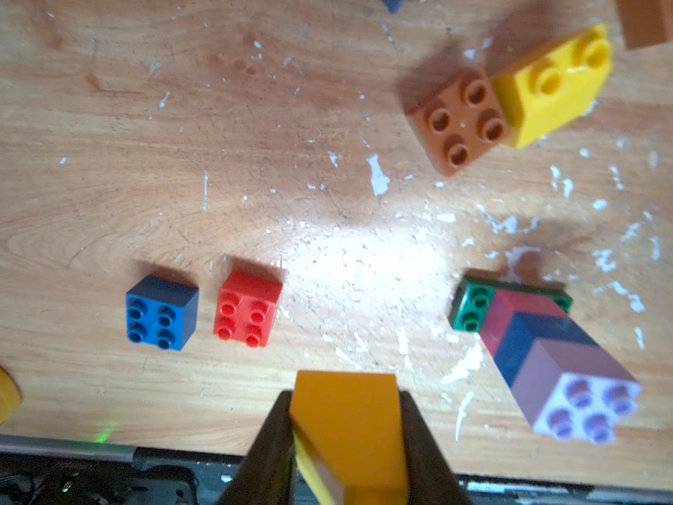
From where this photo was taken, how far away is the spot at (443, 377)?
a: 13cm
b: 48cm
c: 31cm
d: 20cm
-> d: 20cm
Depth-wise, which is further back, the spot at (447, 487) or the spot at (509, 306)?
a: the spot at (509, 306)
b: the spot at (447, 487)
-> a: the spot at (509, 306)
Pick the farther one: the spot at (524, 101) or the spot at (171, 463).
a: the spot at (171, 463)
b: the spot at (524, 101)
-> a: the spot at (171, 463)
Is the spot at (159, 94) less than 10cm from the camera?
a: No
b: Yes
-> a: No
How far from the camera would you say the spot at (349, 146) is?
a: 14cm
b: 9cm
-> a: 14cm
